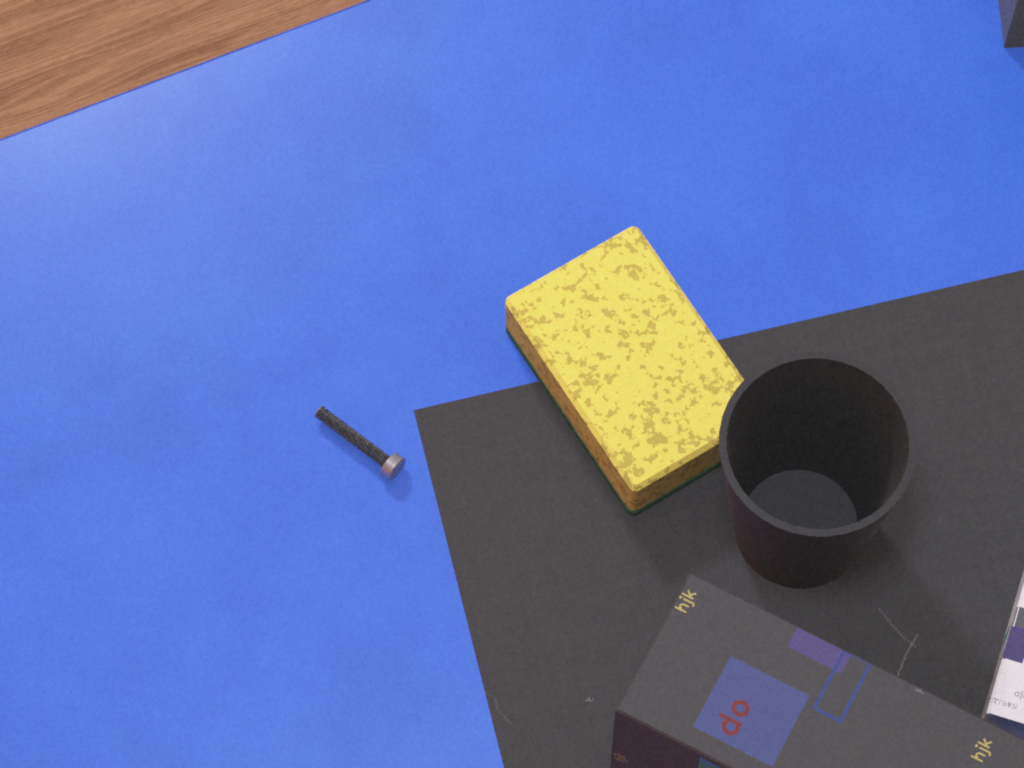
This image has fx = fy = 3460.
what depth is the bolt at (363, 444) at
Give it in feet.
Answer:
4.7
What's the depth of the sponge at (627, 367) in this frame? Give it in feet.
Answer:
4.6
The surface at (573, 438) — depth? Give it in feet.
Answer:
4.7
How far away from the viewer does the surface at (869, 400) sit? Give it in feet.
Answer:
4.4
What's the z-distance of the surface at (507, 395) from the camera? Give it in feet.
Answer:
4.7
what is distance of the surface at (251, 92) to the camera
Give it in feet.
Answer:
4.9
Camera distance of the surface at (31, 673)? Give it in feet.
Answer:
4.6
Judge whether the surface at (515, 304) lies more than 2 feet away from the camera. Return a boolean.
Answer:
true
